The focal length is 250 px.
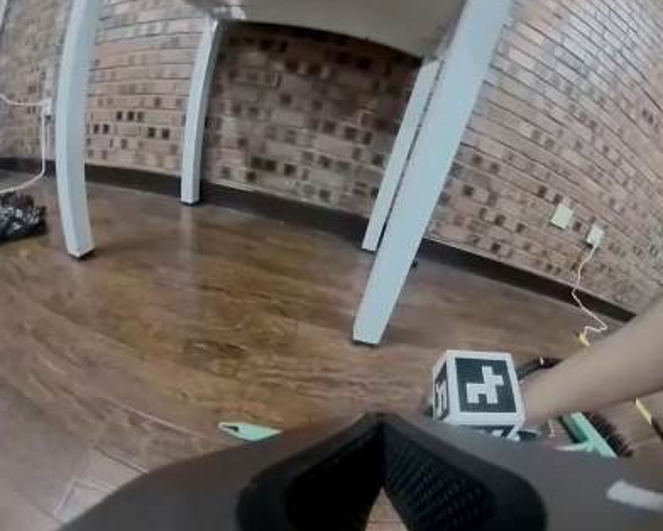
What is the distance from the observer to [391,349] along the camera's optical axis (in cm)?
48.5

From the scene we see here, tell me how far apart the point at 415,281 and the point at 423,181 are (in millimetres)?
501

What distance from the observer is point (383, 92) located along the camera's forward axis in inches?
30.79

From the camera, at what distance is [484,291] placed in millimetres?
859

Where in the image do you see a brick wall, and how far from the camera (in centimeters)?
(582,110), 64.6 centimeters

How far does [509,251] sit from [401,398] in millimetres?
913

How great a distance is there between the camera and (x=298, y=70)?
78.6 centimetres

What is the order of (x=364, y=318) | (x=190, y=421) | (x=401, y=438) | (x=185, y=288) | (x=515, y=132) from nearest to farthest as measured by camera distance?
(x=401, y=438), (x=190, y=421), (x=364, y=318), (x=185, y=288), (x=515, y=132)

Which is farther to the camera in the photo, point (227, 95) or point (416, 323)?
point (227, 95)

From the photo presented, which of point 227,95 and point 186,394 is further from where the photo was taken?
point 227,95

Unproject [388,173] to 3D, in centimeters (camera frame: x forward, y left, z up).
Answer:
(80.4, -17.8, 30.6)

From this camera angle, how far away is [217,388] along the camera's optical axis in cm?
33.9

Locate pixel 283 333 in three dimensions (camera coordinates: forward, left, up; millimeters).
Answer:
(470, 92, -127)

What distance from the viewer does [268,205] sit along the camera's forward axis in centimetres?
99.7

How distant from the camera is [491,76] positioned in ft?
2.27

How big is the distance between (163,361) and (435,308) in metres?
0.63

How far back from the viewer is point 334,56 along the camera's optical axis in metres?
0.75

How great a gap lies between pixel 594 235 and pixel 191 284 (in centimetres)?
157.9
